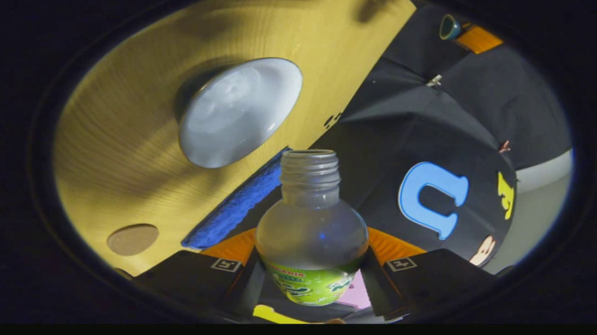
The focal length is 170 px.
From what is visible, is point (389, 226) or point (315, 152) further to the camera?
point (389, 226)

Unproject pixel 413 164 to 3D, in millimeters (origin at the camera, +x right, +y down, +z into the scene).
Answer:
(402, -13, 477)

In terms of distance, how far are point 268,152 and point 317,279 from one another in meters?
0.24

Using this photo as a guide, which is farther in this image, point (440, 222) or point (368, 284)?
point (440, 222)

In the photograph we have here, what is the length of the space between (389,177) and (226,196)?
465 millimetres

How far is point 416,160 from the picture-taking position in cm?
49.1

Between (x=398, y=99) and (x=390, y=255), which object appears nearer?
(x=390, y=255)

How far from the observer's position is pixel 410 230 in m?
0.37

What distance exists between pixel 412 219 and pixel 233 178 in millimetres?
497

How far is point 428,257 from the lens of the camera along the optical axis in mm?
55

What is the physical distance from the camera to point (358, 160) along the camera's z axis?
1.670ft

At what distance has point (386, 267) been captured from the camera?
0.06 m

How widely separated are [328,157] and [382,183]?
452 millimetres

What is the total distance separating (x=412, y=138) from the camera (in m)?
0.49

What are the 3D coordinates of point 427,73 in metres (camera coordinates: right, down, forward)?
(0.537, -0.475, 0.396)

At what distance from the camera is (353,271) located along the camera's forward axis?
3.33 inches

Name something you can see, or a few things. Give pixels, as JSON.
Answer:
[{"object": "water bottle", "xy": [311, 234]}]

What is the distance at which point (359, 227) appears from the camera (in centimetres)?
9.0
